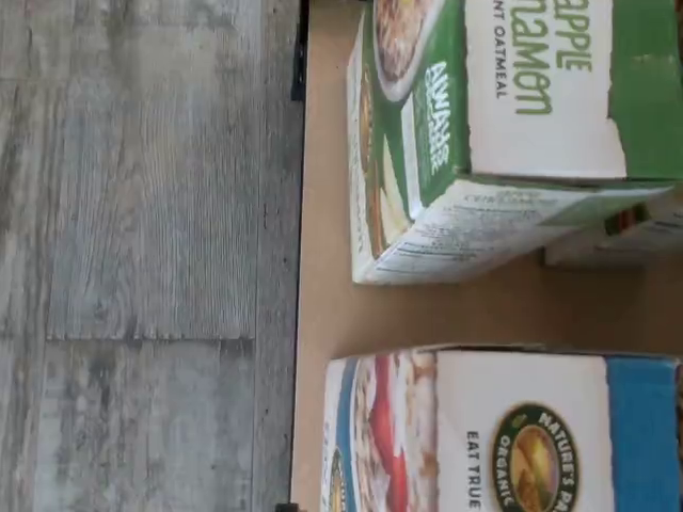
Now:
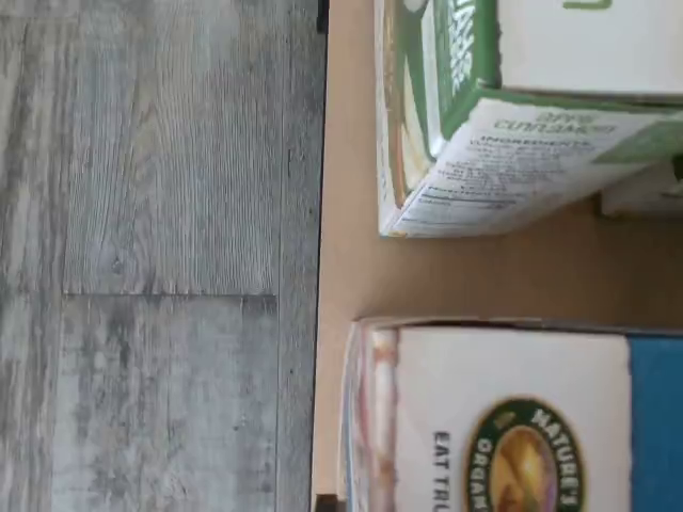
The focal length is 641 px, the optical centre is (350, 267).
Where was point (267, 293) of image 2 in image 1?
[244, 337]
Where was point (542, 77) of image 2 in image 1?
[502, 165]
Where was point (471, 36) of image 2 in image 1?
[447, 133]
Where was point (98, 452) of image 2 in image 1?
[78, 493]
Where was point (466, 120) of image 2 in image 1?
[443, 193]
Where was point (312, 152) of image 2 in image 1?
[286, 206]
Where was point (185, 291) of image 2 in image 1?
[165, 336]
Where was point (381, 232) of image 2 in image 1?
[355, 279]
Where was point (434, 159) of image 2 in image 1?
[413, 221]
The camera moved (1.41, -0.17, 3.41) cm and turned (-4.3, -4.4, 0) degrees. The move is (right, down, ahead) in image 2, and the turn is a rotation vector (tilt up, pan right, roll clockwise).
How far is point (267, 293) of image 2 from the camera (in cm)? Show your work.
Match in image 1: (244, 337)
Lens distortion: small
With the camera's turn undone = (244, 337) rotated by (4.3, 4.4, 0) degrees = (294, 288)
Disparity in x = 294 - 267 = 27 px
Pixels from centre = 294 - 350 = -56 px
Depth = (focal length * move right - pixels from centre * move ahead) / disparity = (641 * 1.41 - (-56) * 3.41) / 27 = (903.81 - (-190.96)) / 27 = 1094.77 / 27 = 40.5 cm
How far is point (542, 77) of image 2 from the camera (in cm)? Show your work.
Match in image 1: (502, 165)
Lens distortion: small
With the camera's turn undone = (502, 165) rotated by (4.3, 4.4, 0) degrees = (558, 112)
Disparity in y = 112 - 77 = 35 px
Pixels from centre = 112 - 267 = -155 px
Depth = (focal length * move down - pixels from centre * move ahead) / disparity = (641 * (-0.17) - (-155) * 3.41) / 35 = (-108.97 - (-528.55)) / 35 = 419.58 / 35 = 12.0 cm
